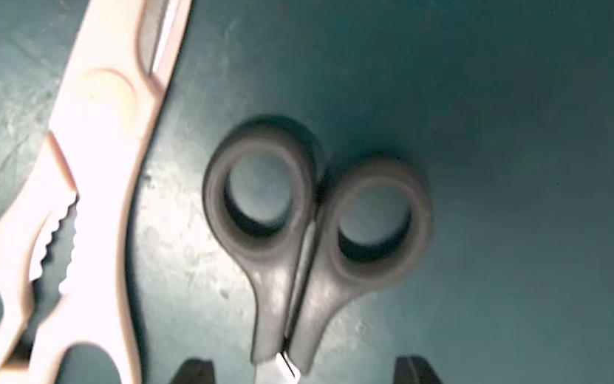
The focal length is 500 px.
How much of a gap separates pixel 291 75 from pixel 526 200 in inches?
3.05

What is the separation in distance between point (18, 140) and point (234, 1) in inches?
2.88

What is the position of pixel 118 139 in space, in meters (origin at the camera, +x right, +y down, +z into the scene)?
(-0.053, -0.014, 0.135)

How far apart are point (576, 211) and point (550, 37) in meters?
0.049

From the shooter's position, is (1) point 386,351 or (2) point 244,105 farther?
(1) point 386,351

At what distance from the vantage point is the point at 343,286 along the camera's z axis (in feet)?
0.513

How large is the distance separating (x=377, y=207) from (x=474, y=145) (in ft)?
0.108

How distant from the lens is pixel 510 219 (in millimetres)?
154

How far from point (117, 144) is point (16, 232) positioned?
39 mm

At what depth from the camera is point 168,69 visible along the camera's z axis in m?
0.133

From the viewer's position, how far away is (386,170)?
143 mm

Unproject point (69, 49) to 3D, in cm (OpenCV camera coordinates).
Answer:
(-6.7, -3.7, 13.1)

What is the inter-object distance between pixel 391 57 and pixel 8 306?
132 mm

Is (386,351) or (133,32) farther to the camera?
(386,351)

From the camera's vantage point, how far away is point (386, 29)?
13.5 cm

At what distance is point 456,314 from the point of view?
0.163 m

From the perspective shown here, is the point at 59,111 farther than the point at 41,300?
No

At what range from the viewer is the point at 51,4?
12.8 cm

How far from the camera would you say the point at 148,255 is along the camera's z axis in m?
0.152

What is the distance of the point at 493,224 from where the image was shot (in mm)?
155

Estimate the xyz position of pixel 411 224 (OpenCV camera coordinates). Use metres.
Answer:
(0.030, 0.008, 0.151)
